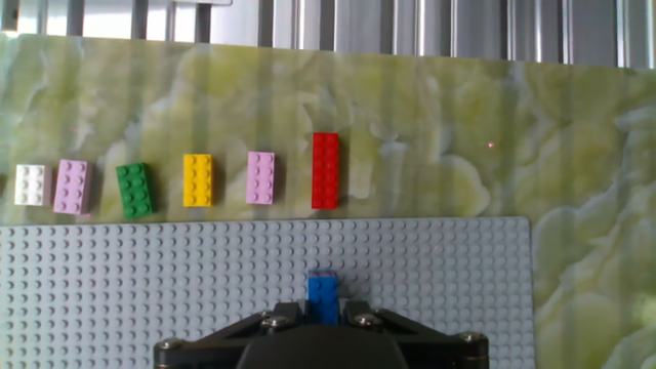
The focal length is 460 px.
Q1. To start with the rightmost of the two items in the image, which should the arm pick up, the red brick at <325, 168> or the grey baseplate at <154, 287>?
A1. the red brick

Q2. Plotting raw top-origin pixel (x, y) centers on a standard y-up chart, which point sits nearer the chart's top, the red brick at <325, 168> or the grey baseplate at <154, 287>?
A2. the grey baseplate

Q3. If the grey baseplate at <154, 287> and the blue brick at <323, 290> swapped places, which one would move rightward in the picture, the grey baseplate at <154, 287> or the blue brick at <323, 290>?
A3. the grey baseplate

